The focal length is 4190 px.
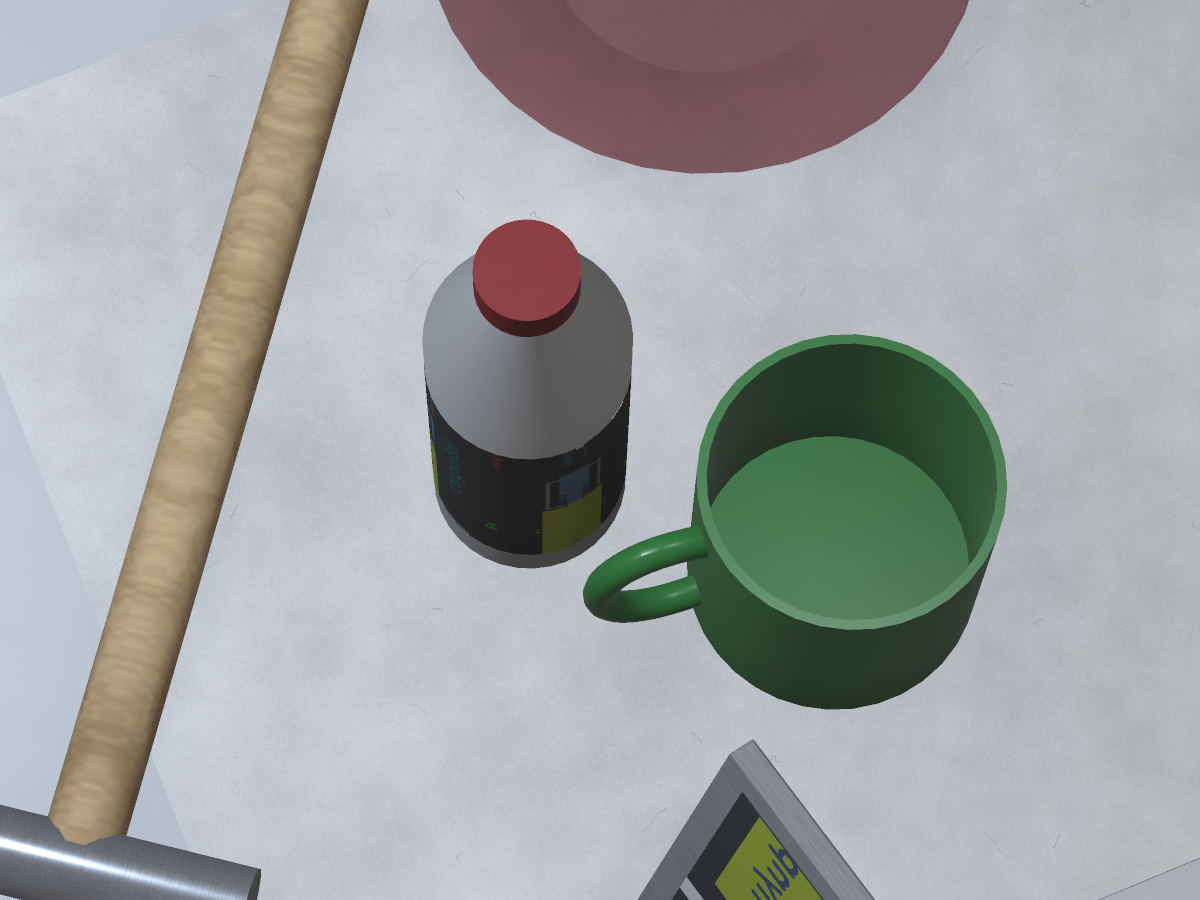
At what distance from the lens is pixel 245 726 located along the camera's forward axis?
1.30 metres

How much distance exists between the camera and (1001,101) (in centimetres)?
137.4

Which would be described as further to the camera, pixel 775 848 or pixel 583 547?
pixel 583 547

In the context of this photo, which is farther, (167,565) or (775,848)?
(167,565)

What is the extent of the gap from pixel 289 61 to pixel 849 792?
0.30 m

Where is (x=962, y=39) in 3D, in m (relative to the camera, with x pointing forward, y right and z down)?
(1.381, 0.119, -0.135)

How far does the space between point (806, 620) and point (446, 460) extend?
0.12m

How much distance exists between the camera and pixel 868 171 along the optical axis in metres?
1.37

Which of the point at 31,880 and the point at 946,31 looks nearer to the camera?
the point at 31,880

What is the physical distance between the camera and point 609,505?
51.28 inches

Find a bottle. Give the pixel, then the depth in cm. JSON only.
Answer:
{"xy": [528, 397], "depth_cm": 118.8}

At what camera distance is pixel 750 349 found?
134.6 cm

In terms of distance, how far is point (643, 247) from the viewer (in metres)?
1.36

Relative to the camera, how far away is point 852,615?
131.4 centimetres

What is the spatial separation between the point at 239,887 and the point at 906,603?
22.7cm

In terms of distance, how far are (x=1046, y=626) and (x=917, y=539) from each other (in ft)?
0.16

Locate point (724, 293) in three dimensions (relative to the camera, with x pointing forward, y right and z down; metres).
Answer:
(1.352, 0.040, -0.050)

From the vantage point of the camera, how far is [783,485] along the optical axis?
1327mm
